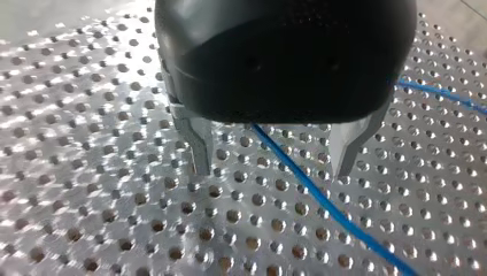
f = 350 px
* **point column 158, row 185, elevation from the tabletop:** 0.000 metres
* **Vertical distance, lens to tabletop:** 0.204 metres
